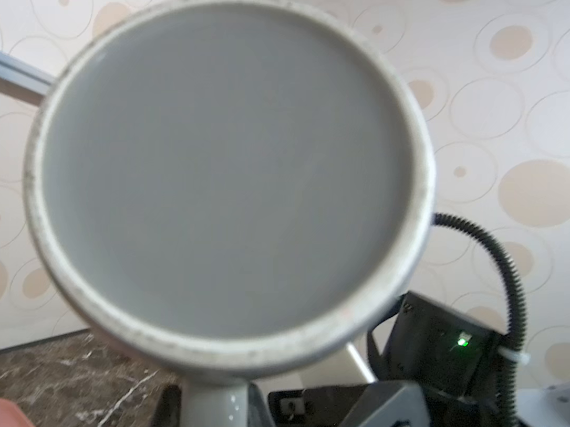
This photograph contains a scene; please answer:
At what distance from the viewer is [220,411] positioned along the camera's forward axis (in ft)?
0.210

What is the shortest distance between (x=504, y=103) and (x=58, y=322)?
92.3 centimetres

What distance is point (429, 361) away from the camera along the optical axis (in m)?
0.280

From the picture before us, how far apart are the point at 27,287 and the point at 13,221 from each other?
5.24 inches

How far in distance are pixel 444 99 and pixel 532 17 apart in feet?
0.572

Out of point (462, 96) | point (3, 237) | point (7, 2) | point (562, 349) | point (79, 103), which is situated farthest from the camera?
point (462, 96)

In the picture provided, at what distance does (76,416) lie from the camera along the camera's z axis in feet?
1.561

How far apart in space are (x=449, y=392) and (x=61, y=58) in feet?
1.984

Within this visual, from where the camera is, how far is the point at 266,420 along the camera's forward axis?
71mm

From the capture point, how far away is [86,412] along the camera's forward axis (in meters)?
0.490

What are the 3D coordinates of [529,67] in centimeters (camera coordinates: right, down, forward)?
(40.2, -23.5, 70.3)

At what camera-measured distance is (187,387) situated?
6.4 cm

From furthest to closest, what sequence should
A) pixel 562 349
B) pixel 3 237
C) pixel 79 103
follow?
pixel 562 349 > pixel 3 237 > pixel 79 103

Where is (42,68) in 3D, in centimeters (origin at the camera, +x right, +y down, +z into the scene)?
(-36.4, -20.5, 45.8)

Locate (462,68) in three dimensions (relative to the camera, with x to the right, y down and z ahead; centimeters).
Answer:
(31.2, -25.1, 73.0)

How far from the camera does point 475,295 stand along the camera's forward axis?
0.708 meters

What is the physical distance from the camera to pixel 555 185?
0.681 meters

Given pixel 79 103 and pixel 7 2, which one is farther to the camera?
pixel 7 2

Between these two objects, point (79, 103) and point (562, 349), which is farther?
point (562, 349)

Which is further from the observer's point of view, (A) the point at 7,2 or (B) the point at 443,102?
(B) the point at 443,102

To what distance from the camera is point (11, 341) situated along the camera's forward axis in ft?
1.825

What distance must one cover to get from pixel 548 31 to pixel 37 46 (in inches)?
32.74
